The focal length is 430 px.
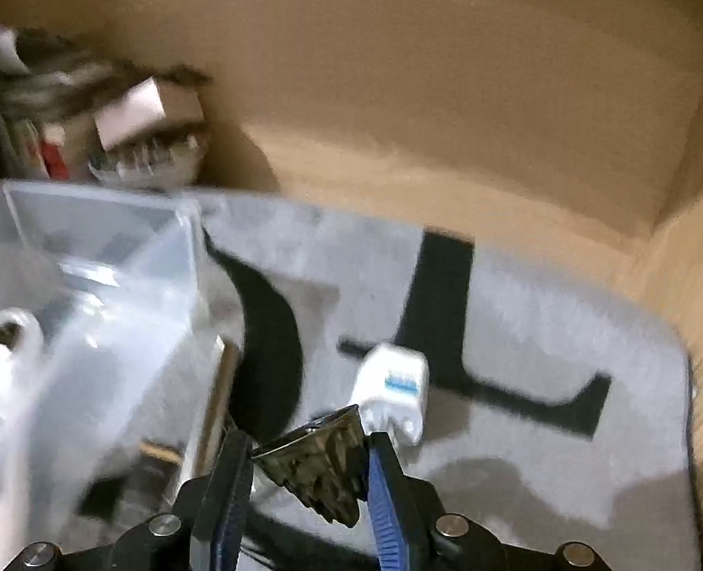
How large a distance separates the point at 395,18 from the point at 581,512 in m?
0.355

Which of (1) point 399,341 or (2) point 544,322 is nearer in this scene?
(1) point 399,341

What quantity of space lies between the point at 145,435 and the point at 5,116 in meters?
0.321

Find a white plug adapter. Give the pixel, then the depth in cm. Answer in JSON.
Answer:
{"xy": [395, 392], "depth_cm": 17.8}

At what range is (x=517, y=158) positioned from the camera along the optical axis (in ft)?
1.097

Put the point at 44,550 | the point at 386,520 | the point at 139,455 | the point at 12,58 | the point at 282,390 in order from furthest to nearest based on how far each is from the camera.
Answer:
the point at 12,58, the point at 282,390, the point at 139,455, the point at 386,520, the point at 44,550

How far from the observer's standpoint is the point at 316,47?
12.56 inches

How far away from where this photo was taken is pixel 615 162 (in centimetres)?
30.5

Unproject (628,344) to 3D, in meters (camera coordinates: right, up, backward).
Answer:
(0.195, -0.034, -0.251)

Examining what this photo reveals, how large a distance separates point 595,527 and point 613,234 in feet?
0.886

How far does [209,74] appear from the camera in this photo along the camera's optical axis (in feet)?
1.142

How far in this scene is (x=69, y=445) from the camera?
16.5 centimetres

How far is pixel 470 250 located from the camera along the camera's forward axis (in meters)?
0.320

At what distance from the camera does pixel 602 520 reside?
169 millimetres

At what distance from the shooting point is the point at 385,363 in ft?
0.621

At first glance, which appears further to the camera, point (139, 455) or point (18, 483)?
point (139, 455)

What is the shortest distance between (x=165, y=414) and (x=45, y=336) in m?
0.106

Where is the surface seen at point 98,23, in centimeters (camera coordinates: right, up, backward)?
(-24.5, 28.5, -32.2)
